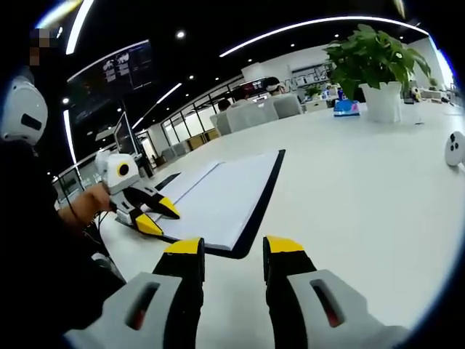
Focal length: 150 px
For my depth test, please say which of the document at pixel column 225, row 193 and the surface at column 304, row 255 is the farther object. the document at pixel column 225, row 193
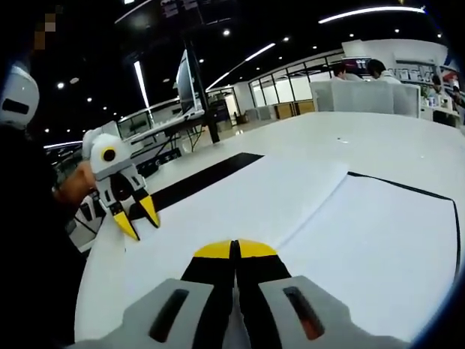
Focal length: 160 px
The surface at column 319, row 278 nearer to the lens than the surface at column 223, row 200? yep
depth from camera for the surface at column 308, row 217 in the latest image 14.5 centimetres
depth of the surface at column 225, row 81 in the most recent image 498.6 centimetres
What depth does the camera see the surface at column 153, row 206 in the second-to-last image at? 26.1 centimetres
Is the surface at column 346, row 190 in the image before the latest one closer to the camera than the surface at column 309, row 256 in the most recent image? nope
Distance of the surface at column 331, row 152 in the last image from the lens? 27.4 centimetres
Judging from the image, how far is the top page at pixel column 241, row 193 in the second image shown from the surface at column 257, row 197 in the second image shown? 2.9 centimetres
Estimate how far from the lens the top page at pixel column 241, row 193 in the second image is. 23.0 centimetres
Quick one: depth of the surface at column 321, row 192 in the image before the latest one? 17.7 centimetres
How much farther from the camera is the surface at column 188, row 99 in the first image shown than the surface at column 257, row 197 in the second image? 467.2 centimetres
